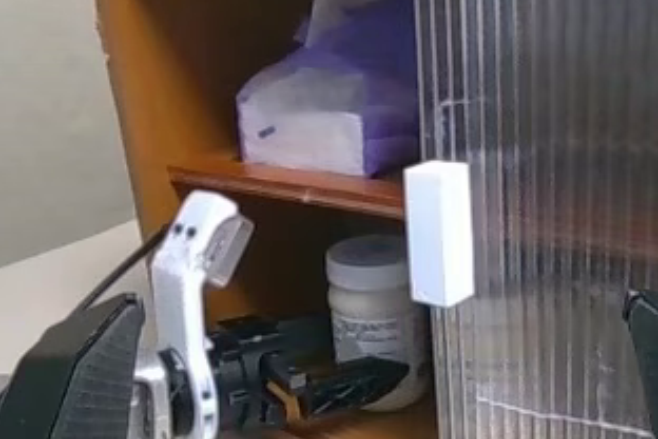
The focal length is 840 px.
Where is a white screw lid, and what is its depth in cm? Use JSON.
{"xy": [363, 262], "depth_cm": 41.3}
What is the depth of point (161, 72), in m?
0.457
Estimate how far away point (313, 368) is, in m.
0.443
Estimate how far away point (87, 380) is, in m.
0.089
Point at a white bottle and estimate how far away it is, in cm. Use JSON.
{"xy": [378, 321], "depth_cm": 42.1}
